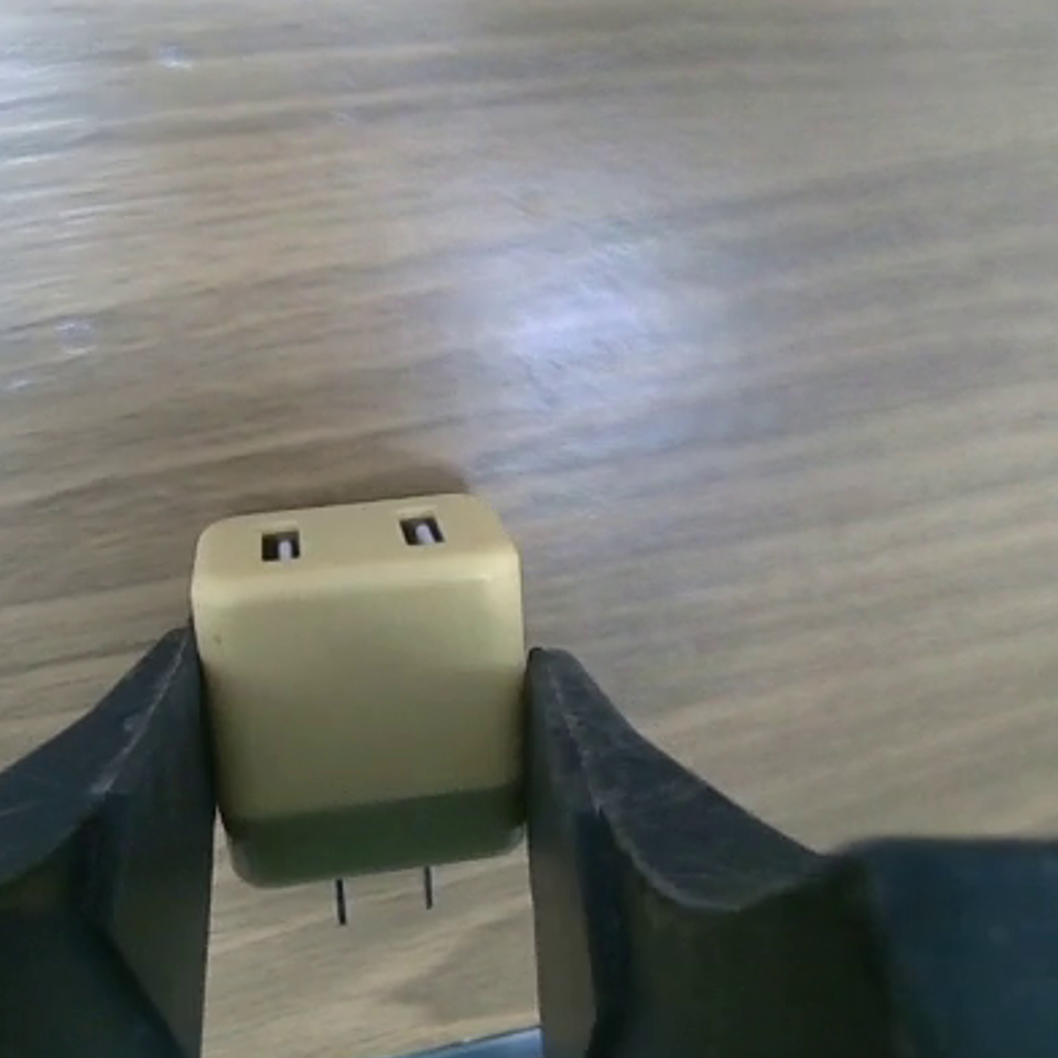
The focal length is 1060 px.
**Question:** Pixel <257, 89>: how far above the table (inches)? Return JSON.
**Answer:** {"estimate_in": 0}

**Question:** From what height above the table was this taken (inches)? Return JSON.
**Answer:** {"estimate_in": 5}

